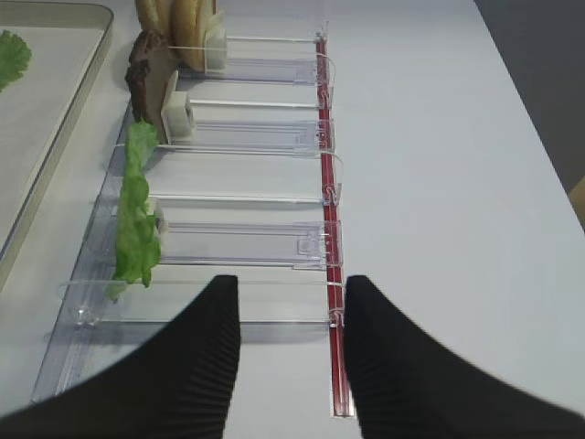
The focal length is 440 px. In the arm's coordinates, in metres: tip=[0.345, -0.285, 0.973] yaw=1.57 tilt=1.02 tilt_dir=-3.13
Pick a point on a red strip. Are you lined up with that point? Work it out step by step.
Red strip: pixel (342, 406)
Spot straight below the gripper: (297, 427)
Offset right in the picture ≈ 0.026 m
Offset up in the picture ≈ 0.011 m
Picture right, in the arm's axes = (cos(yaw), sin(yaw)) = (cos(1.57), sin(1.57)) = (0.001, 1.000)
Picture up, in the arm's axes = (-sin(yaw), cos(yaw)) = (-1.000, 0.001)
Move = offset right · picture right + offset up · picture up = 0.026 · (0.001, 1.000) + 0.011 · (-1.000, 0.001) = (-0.011, 0.026) m
New position = tip + move = (0.345, -0.285) + (-0.011, 0.026) = (0.334, -0.259) m
Length of the move = √((-0.011)² + 0.026²) = 0.028 m
Lined up (within 0.02 m)? 0.028 ≥ 0.02, so no
